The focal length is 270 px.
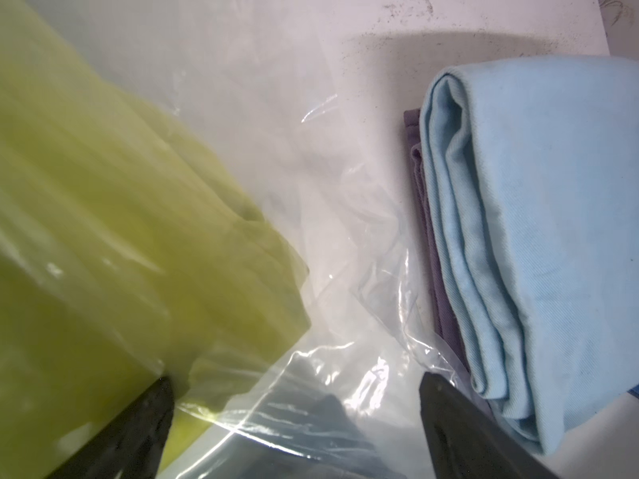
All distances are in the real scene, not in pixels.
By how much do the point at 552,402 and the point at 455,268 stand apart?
112 mm

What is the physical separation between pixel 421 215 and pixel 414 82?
11.6cm

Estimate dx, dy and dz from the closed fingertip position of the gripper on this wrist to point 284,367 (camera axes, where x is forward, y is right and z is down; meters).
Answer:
(0.085, -0.018, 0.031)

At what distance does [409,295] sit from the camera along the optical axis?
0.762 feet

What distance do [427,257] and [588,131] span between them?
0.154 metres

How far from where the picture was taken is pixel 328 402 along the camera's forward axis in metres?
0.194

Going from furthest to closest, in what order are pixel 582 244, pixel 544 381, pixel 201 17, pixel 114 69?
pixel 582 244, pixel 544 381, pixel 201 17, pixel 114 69

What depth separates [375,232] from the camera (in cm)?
22.1

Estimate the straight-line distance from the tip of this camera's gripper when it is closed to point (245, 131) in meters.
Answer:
0.151

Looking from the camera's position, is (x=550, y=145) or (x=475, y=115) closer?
(x=475, y=115)

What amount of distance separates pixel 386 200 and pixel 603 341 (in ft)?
0.658

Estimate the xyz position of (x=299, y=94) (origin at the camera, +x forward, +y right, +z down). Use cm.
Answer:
(19.9, -1.6, -10.1)

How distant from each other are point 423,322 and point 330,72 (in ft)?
0.678

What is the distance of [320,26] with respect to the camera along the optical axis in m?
0.210

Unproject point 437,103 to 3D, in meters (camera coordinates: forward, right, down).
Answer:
(0.183, 0.077, -0.084)

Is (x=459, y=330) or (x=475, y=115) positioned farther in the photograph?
(x=459, y=330)

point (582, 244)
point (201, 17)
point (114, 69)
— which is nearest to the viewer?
point (114, 69)

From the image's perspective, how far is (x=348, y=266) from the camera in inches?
8.19

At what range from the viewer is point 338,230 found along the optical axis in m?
0.206

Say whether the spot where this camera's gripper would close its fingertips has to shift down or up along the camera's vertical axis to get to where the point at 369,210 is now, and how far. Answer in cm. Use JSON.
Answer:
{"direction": "up", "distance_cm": 7.1}

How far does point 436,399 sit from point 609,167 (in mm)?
278

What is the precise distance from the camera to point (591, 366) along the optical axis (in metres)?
0.225

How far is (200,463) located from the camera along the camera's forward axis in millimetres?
156

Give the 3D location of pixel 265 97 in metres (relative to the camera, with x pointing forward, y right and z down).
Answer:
(0.187, -0.039, -0.094)

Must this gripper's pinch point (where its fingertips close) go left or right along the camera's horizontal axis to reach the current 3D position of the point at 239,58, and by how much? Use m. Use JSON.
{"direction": "left", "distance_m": 0.050}

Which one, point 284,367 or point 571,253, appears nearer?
point 284,367

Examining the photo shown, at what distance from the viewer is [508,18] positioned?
0.318m
